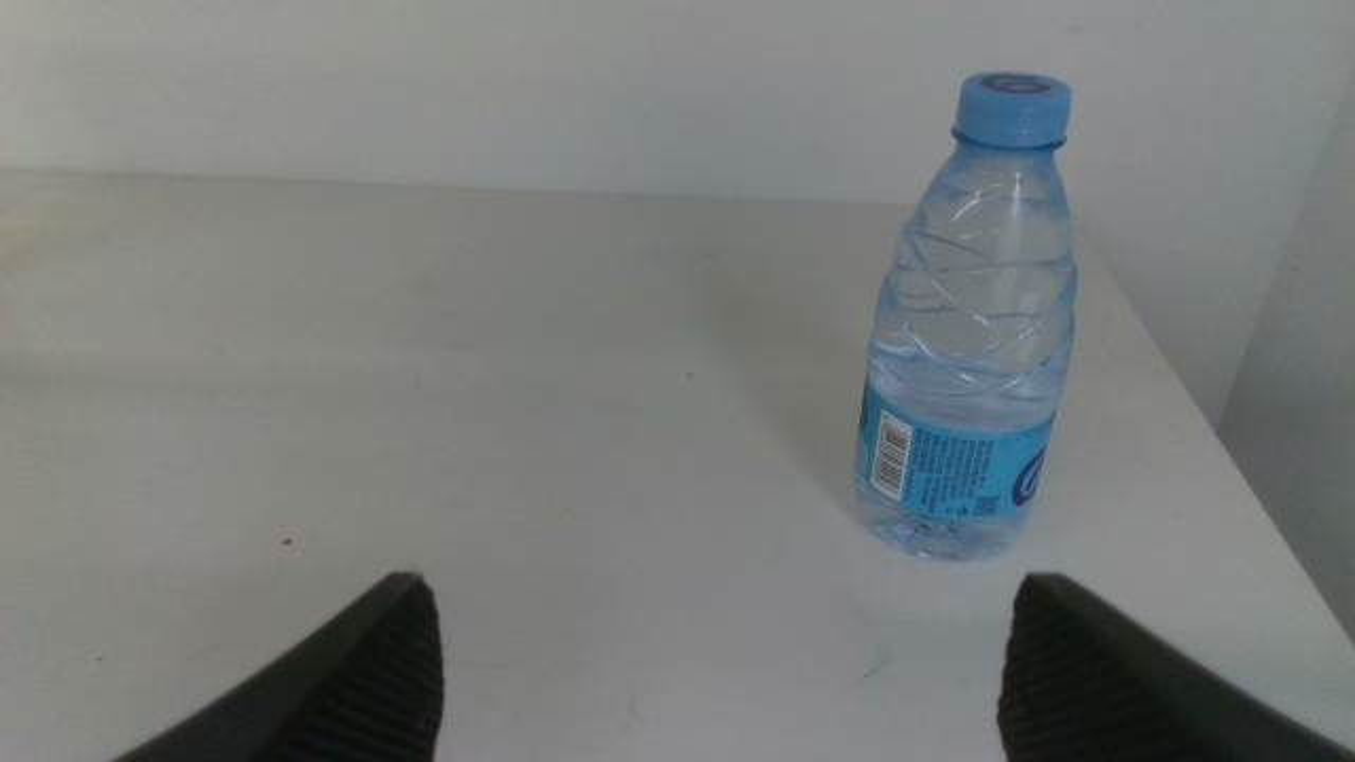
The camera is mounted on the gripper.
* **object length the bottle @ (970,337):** 16cm
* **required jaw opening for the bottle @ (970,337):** 6cm
